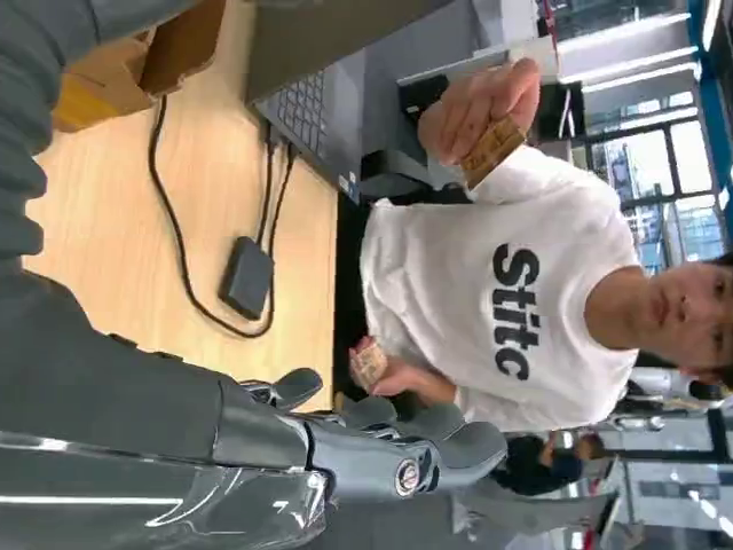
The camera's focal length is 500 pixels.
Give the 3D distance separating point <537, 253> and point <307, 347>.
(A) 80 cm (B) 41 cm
B
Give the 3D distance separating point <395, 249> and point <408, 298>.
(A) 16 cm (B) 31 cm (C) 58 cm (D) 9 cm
D
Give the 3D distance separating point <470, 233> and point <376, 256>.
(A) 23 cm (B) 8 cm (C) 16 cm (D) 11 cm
C
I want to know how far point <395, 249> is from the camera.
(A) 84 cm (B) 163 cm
A
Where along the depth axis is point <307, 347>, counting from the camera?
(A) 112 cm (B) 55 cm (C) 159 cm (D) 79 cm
B
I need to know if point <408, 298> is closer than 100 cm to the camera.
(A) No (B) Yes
B
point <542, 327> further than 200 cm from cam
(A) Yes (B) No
B
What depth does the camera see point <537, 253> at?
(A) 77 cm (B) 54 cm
A
